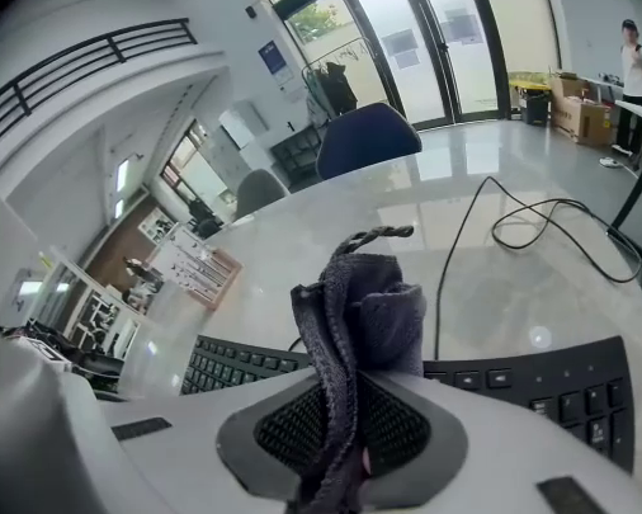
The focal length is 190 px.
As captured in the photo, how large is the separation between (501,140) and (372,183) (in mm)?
2577

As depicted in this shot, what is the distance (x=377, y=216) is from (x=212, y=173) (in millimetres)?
5190

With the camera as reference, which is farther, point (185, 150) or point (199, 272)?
point (185, 150)

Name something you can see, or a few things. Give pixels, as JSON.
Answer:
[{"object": "dark grey cloth", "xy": [363, 301]}]

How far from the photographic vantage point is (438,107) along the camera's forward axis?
2085 mm

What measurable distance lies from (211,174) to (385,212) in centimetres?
525.5

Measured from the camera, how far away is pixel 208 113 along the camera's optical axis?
9.688 feet

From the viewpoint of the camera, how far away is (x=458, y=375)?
0.082 metres

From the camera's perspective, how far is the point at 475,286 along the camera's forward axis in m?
0.131

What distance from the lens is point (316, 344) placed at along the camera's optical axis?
3.12 inches

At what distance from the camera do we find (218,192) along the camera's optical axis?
4.597m

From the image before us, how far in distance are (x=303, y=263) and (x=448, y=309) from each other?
19.7 cm

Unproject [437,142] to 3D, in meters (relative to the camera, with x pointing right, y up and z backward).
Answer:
(1.468, 1.542, -2.040)

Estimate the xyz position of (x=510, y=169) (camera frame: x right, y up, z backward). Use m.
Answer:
(0.280, 0.141, -0.194)

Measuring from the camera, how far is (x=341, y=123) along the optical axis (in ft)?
2.401

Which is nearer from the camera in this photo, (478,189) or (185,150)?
(478,189)

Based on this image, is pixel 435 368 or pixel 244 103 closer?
pixel 435 368

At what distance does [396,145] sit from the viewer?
64.9 cm
